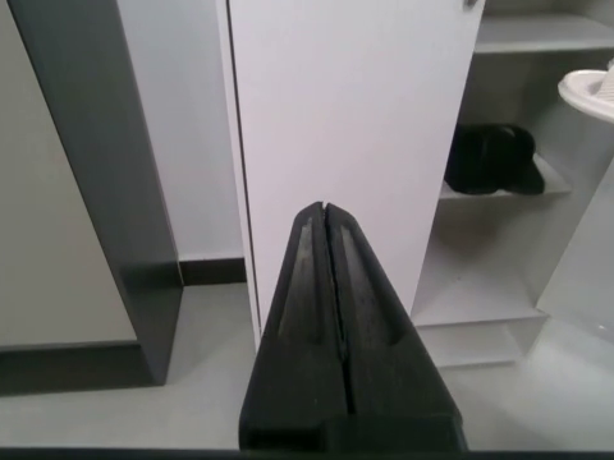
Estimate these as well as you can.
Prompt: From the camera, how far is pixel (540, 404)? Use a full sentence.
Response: Along the camera's viewing axis, pixel (540, 404) is 0.751 m out.

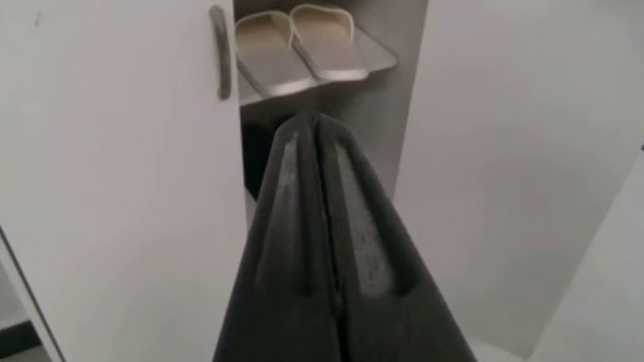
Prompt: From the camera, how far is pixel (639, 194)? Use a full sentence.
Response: Along the camera's viewing axis, pixel (639, 194) is 1.323 m out.

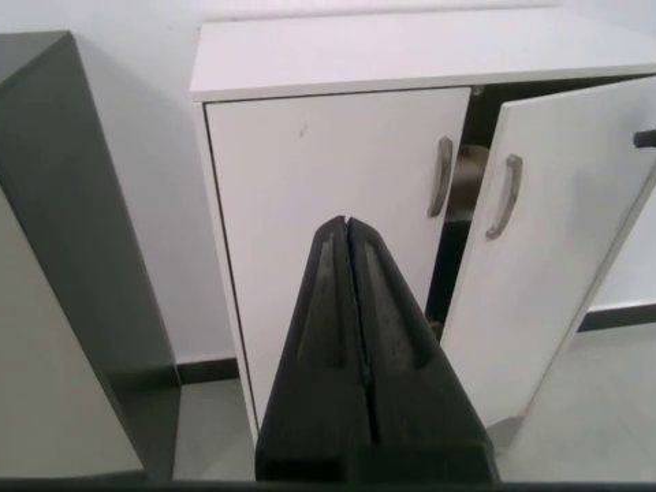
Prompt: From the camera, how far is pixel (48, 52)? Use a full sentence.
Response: Along the camera's viewing axis, pixel (48, 52) is 0.505 m out.

